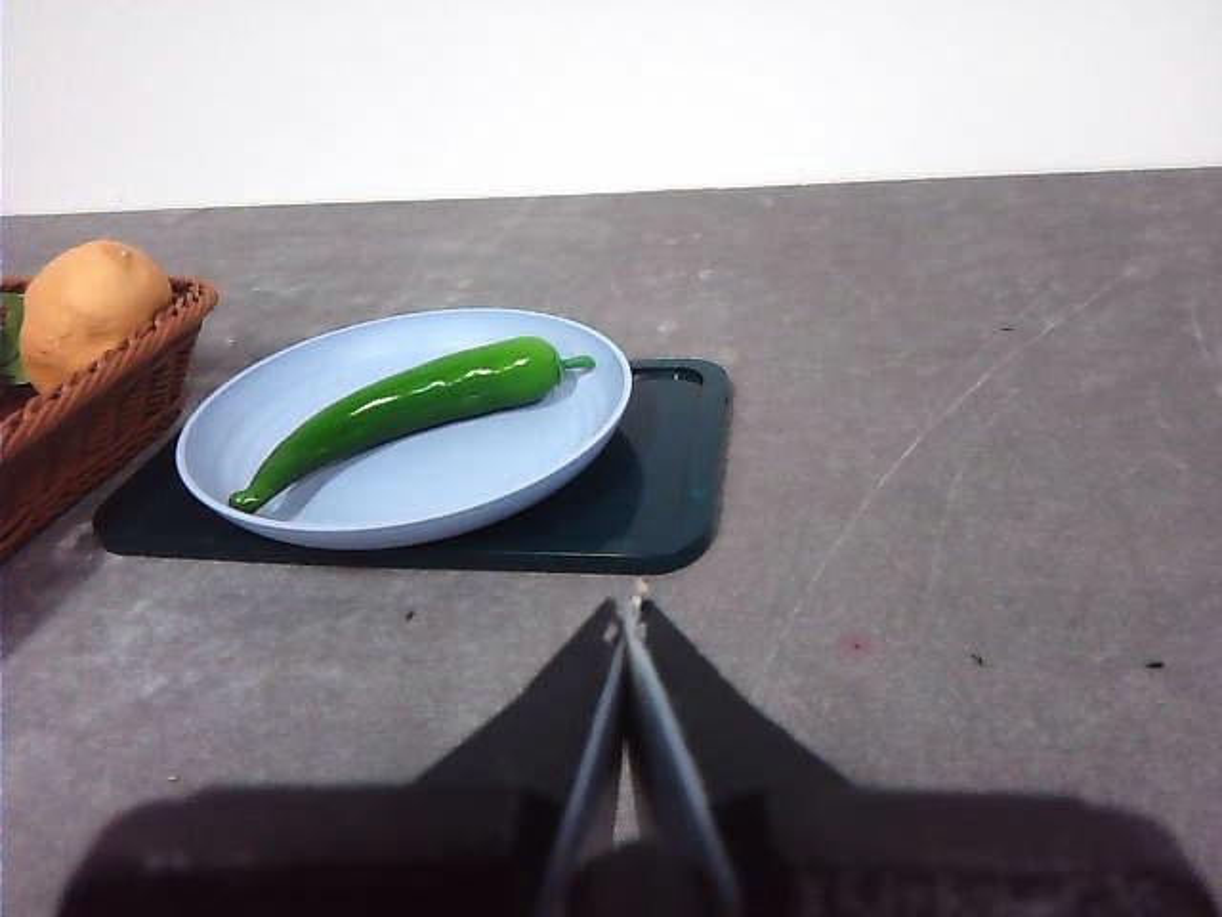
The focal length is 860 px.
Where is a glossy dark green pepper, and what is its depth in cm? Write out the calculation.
Pixel: (413, 402)
Edges: (256, 470), (558, 352)
Apparent size = sqrt((558 - 256)**2 + (470 - 352)**2) = 324 px
Actual size ~ 14.4 cm
Distance = focal length * actual size / apparent size = 860 * 14.4 / 324 = 38.2 cm
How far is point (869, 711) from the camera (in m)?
0.26
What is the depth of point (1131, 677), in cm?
26.2
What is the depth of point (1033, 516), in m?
0.33
